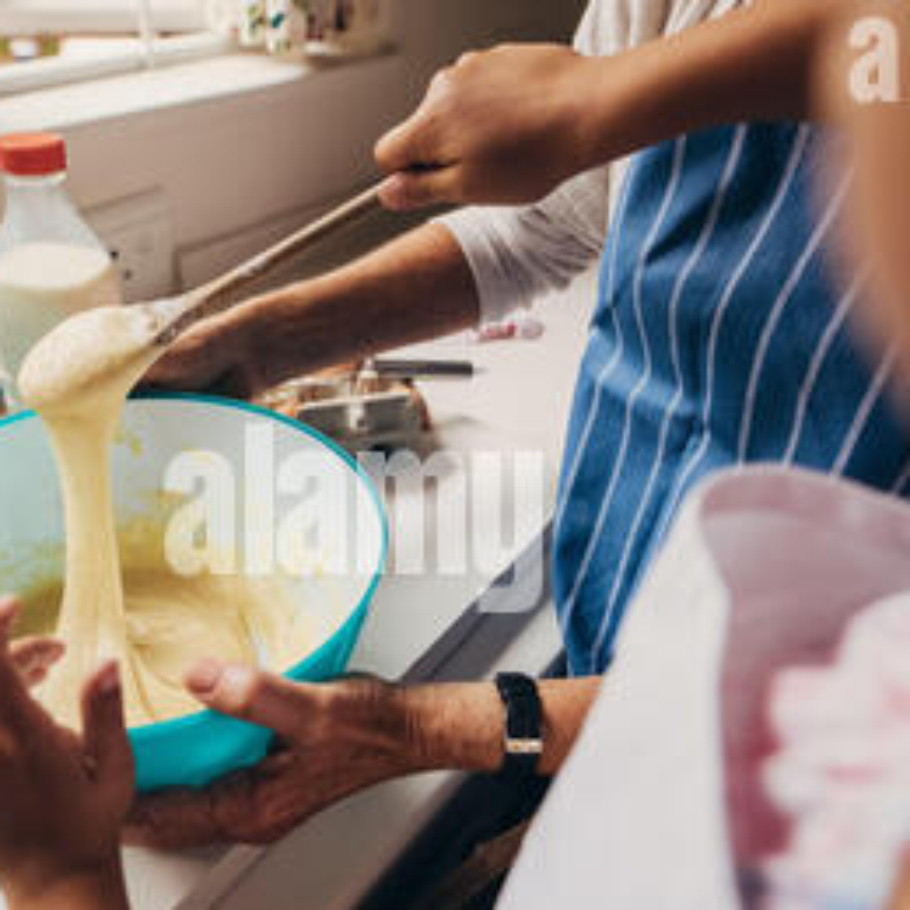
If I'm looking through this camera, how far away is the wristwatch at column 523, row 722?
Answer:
about 56.0 cm
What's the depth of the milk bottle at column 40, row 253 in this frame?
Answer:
about 67.2 cm
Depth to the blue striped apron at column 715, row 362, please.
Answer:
about 58.6 cm
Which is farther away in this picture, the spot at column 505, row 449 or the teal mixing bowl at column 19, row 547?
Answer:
the spot at column 505, row 449
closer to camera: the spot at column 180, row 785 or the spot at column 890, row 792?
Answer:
the spot at column 890, row 792
